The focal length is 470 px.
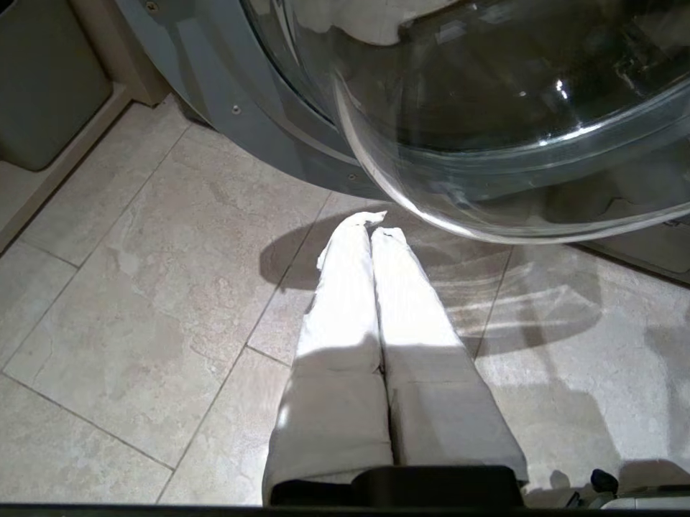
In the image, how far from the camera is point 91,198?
0.89 m

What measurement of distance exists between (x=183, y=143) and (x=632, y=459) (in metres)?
0.94

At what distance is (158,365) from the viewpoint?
731 mm

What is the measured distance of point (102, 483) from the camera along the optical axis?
2.140 feet

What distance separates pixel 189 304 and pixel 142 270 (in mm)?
116

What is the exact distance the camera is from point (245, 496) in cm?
64.4

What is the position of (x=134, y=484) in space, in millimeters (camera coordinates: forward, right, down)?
(651, -302, 325)

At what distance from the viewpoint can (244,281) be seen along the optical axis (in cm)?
79.5

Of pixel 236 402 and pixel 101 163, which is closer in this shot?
pixel 236 402

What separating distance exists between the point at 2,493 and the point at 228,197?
0.58m

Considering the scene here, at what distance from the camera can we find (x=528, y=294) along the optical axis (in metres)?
0.78

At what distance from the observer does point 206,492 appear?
0.65 meters

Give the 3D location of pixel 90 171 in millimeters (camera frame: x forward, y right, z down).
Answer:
(919, -512, -175)

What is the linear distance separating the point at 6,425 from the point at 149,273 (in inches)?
12.34

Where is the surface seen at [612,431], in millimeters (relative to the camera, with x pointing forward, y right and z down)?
(682, 383, 249)

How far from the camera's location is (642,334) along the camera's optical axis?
749 millimetres

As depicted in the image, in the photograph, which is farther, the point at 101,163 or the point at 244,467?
the point at 101,163

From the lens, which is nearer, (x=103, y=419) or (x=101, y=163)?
(x=103, y=419)

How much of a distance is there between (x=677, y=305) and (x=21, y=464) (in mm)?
1042

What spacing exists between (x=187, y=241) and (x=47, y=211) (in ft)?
0.98

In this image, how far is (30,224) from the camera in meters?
0.86
